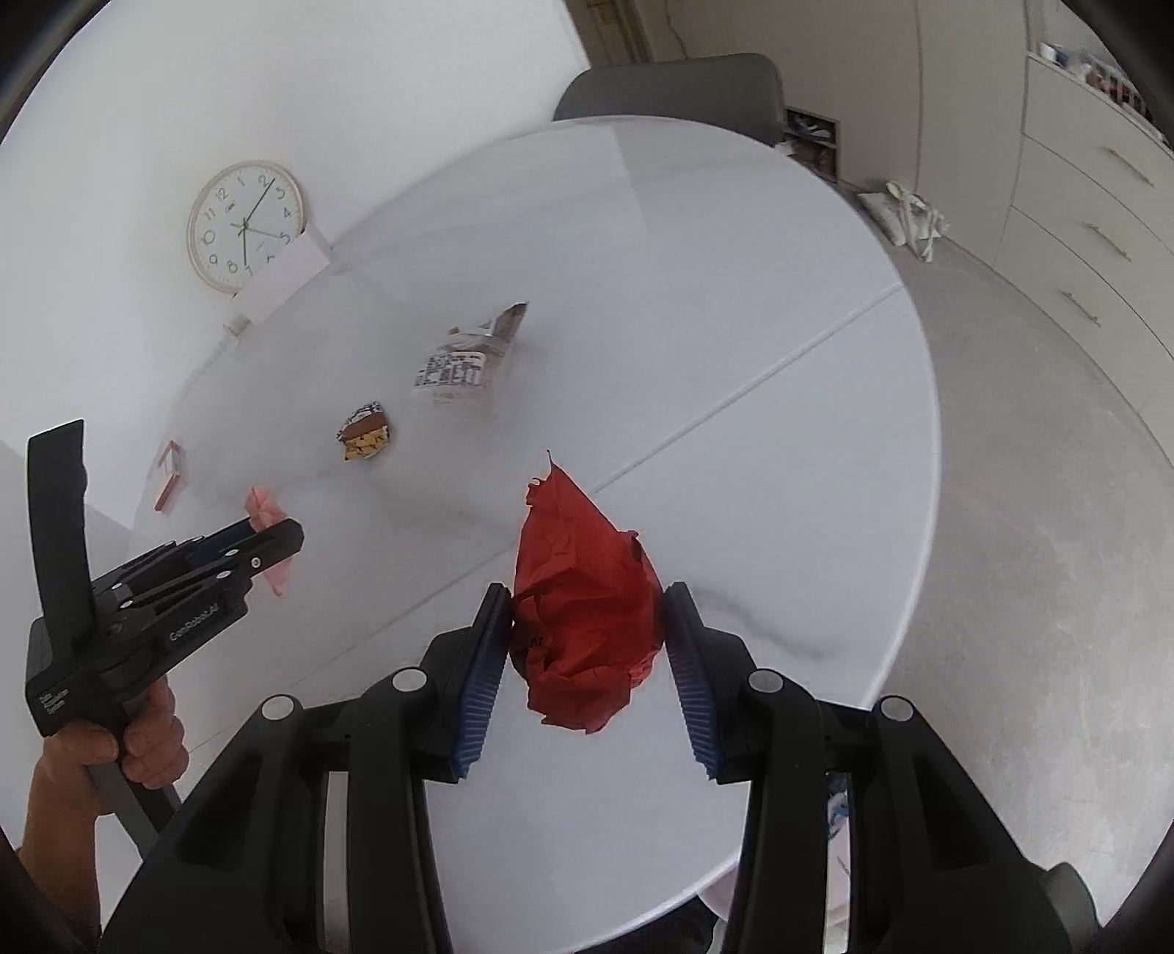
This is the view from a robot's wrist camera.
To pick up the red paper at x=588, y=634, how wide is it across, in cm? 3.8 cm
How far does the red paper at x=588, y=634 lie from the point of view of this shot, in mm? 108 mm
